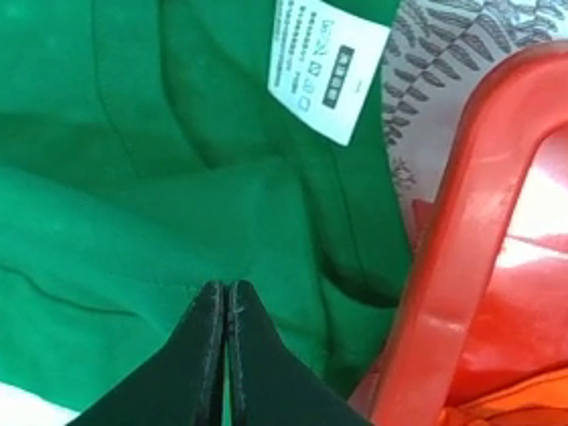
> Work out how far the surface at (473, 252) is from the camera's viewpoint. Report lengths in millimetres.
Approx. 163 mm
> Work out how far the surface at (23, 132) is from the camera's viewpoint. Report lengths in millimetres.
Approx. 240 mm
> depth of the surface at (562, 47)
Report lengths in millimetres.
Approx. 152 mm
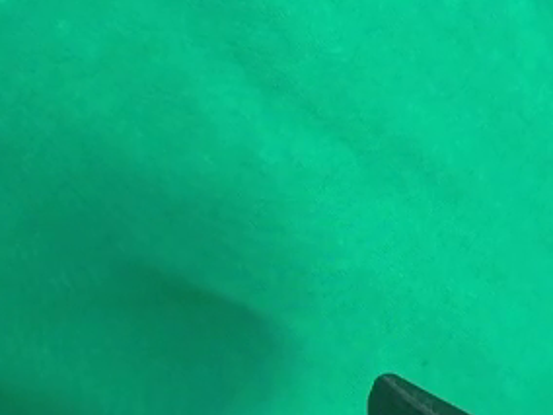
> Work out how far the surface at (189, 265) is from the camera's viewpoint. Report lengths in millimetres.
Approx. 159 mm
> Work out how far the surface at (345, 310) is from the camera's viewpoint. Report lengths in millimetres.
Approx. 178 mm
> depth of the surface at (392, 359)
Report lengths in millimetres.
Approx. 186 mm
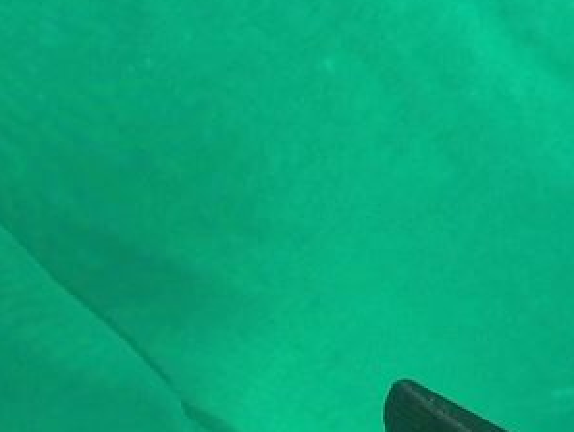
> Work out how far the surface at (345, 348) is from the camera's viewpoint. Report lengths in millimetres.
Approx. 206 mm
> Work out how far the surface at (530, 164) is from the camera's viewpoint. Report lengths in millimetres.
Approx. 219 mm
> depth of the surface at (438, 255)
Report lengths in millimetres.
Approx. 213 mm
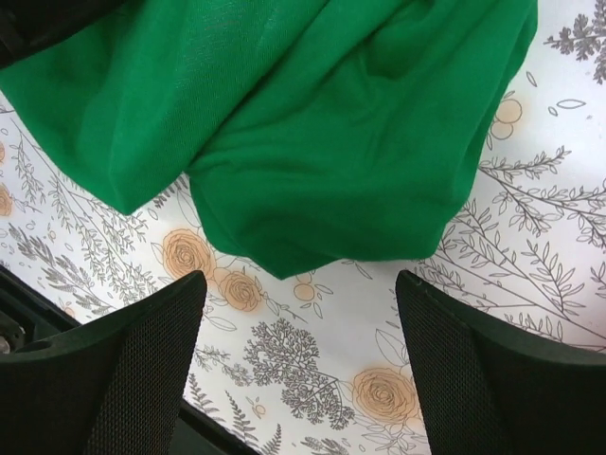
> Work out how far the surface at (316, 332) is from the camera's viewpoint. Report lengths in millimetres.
Approx. 221 mm
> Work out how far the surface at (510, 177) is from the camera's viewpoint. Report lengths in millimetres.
Approx. 161 mm
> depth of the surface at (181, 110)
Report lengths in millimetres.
Approx. 131 mm
